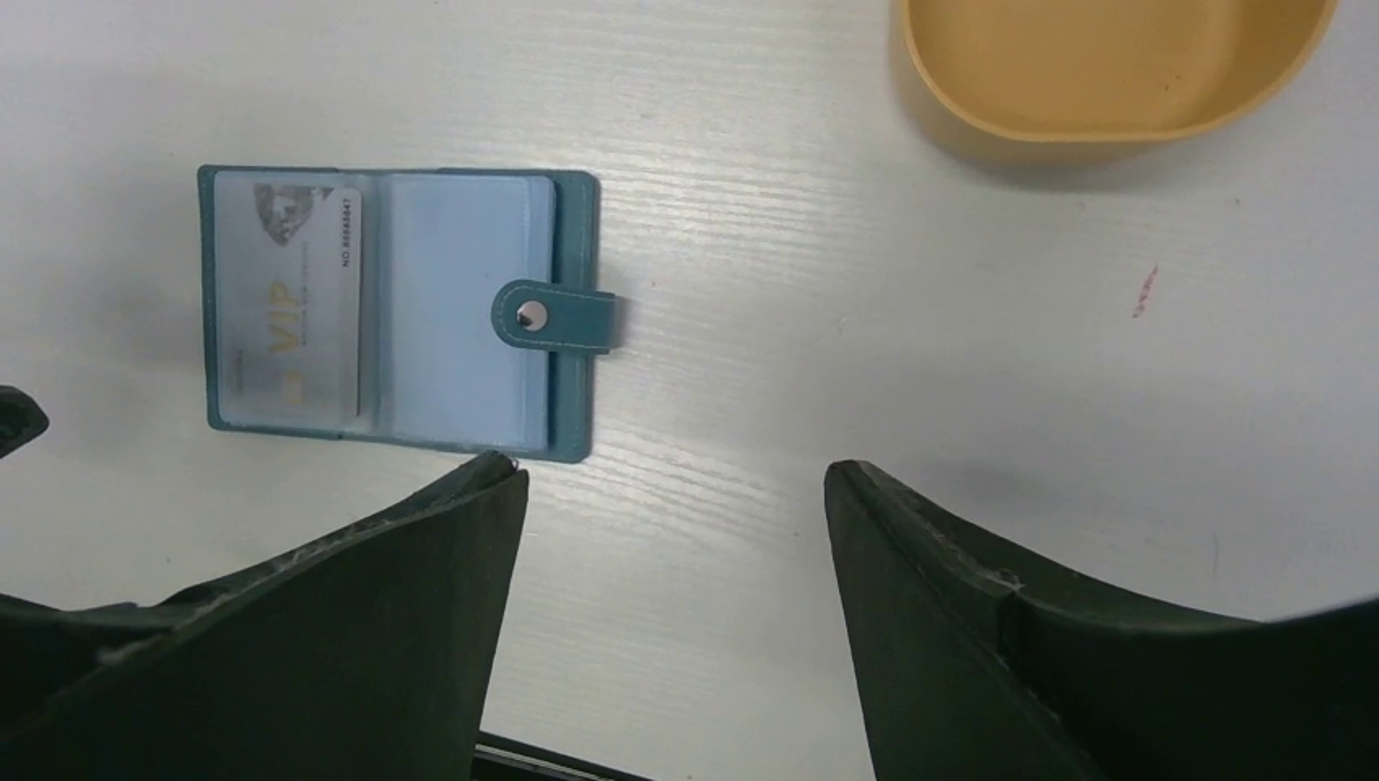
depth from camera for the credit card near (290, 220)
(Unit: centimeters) 25.9 cm
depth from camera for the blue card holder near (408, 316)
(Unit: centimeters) 25.6 cm
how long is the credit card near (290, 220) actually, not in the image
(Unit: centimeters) 9.3 cm
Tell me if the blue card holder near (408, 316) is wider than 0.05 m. yes
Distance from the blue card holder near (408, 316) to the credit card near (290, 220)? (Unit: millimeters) 59 mm
